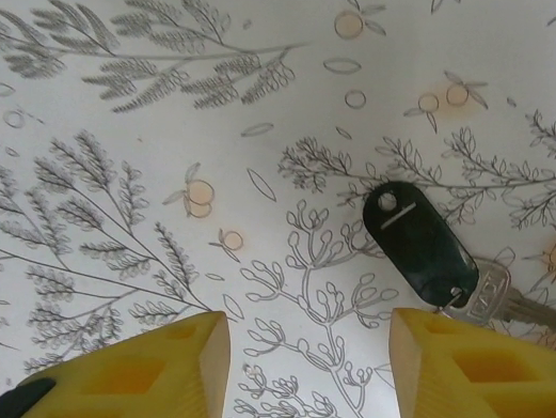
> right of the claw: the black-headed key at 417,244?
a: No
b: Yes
b
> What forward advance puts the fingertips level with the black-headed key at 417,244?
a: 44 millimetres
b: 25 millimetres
a
